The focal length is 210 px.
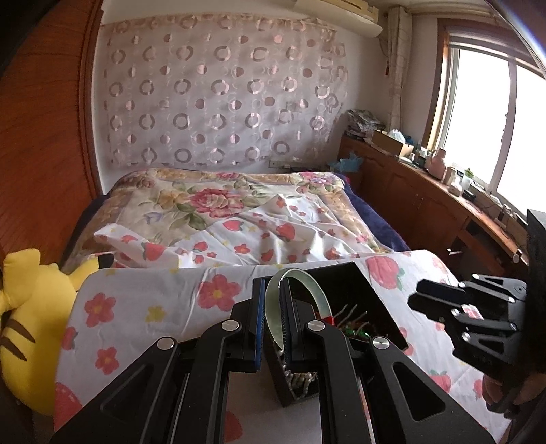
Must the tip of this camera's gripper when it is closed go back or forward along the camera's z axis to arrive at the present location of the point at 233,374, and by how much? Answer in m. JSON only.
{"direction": "forward", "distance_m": 0.043}

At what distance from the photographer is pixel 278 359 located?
0.477ft

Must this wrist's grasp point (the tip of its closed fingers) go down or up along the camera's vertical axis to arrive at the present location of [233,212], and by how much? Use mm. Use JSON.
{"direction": "up", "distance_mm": 122}

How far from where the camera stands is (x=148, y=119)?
1.401 metres

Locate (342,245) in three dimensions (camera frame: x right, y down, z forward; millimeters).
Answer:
(239, 46, 699)

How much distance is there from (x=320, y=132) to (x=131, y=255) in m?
1.945

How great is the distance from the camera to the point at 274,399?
15.7 cm

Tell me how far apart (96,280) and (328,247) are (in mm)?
654

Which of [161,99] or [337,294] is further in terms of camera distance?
[161,99]

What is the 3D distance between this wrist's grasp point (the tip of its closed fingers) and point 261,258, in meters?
0.572

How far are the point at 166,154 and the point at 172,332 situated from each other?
187.8 cm

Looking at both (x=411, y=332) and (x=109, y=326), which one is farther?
(x=411, y=332)

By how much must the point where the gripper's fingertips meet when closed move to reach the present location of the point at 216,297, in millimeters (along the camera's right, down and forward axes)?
(-70, 47, 116)

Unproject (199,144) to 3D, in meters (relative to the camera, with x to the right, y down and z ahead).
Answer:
(-0.663, -0.789, 1.701)

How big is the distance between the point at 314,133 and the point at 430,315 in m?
2.057

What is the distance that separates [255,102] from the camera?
1595mm

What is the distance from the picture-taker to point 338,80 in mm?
1583

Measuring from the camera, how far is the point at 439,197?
1.054m

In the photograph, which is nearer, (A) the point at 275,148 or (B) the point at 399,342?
(B) the point at 399,342

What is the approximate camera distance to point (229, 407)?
143 mm

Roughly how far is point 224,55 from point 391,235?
5.956ft

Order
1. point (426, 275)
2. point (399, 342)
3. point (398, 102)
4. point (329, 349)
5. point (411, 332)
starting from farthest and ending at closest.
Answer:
point (398, 102) → point (426, 275) → point (411, 332) → point (399, 342) → point (329, 349)

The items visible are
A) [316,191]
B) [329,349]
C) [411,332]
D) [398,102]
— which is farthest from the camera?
[398,102]

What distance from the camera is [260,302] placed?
0.096 m

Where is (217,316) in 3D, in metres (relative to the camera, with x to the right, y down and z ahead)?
(-0.064, 0.098, 0.226)

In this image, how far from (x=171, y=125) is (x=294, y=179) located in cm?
121.4

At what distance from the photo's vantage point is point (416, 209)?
4.115ft
